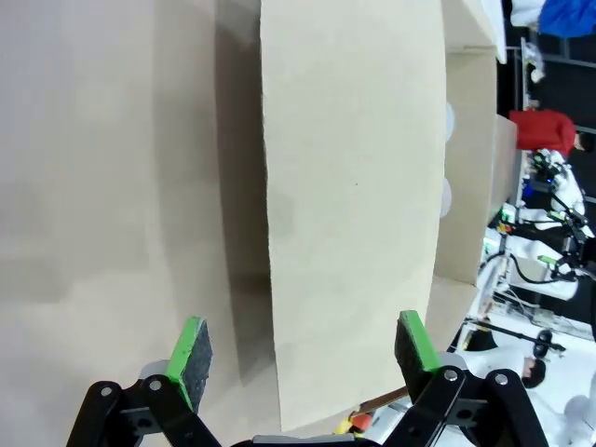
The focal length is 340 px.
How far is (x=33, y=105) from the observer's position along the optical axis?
0.363ft

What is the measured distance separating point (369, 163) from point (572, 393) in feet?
15.191

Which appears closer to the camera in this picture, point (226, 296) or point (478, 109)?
point (226, 296)

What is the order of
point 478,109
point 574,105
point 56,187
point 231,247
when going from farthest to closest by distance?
point 574,105 > point 478,109 > point 231,247 > point 56,187

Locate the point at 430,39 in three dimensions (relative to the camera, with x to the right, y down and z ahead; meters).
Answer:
(0.087, -0.138, 0.192)

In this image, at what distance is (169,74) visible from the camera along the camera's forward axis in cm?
16.3

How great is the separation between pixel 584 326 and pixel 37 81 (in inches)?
224.75

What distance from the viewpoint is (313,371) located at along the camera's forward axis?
228mm

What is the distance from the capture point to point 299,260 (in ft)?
0.645

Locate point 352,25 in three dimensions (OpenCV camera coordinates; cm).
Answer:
(2.8, -12.7, 17.0)

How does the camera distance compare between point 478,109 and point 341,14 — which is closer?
point 341,14

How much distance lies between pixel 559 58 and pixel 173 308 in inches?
178.30

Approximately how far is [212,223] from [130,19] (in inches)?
5.35

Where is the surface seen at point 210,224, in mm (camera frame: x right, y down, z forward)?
(-60, -10, 210)

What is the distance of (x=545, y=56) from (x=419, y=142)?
14.279 feet

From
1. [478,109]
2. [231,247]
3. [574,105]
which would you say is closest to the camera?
[231,247]

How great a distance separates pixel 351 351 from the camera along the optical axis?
23.9 cm

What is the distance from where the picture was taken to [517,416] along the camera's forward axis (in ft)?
0.255

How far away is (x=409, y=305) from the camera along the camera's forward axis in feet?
0.820

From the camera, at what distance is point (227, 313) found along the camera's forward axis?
0.235 m

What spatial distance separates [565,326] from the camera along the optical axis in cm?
379.2

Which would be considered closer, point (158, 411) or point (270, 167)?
point (158, 411)

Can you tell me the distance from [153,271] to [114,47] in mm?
128
